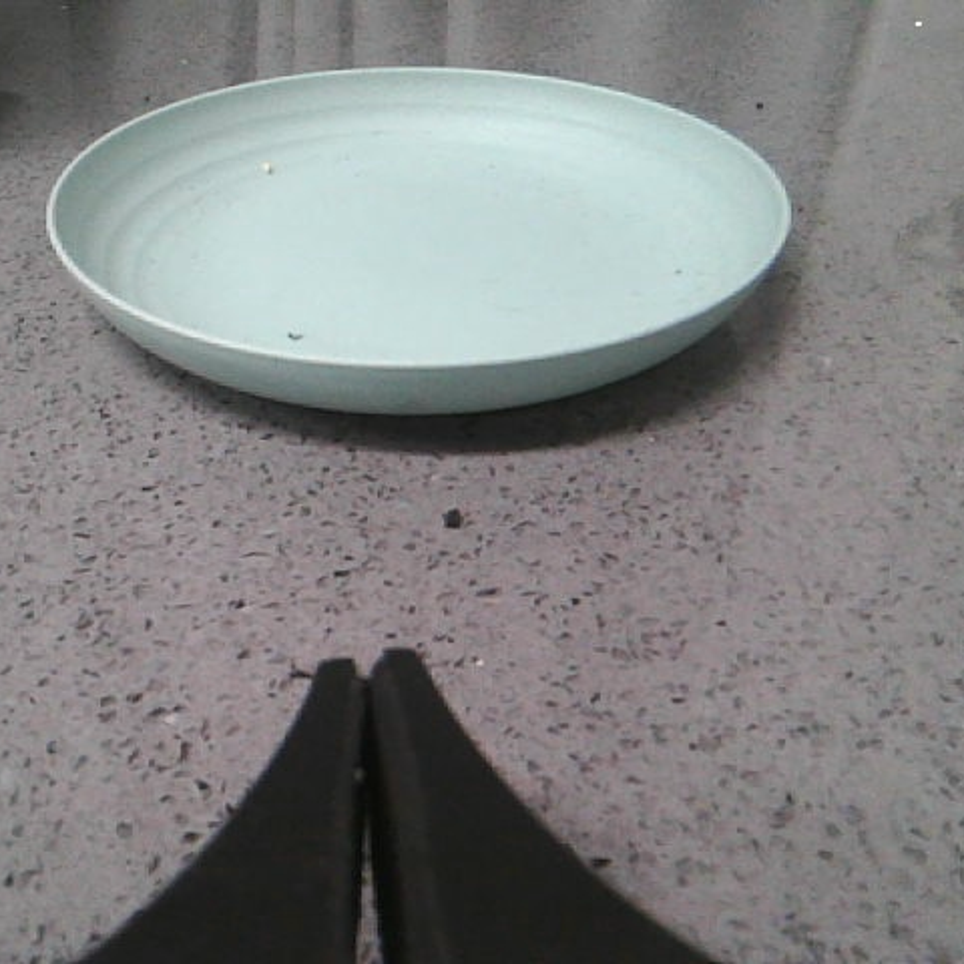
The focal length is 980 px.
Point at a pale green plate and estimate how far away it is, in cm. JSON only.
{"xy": [227, 342], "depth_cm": 20.9}
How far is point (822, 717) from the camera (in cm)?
16.5
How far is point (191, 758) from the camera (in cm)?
16.0
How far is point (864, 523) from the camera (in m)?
0.203
